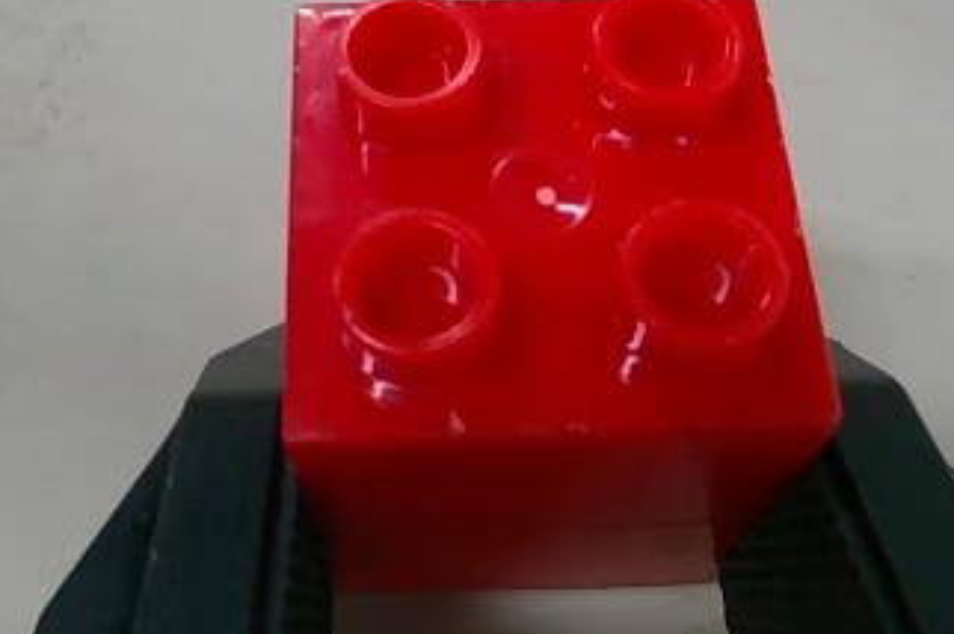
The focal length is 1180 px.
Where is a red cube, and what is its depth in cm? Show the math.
Pixel: (558, 368)
Endpoints: (289, 298), (810, 279)
Span in pixels = sqrt((810 - 289)**2 + (298 - 279)**2) = 521 px
Actual span ~ 3.2 cm
Depth = focal length * actual span / span in pixels = 1180 * 3.2 / 521 = 7.2 cm
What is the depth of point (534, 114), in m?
0.077
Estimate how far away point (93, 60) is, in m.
0.125
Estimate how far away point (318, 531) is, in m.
0.080
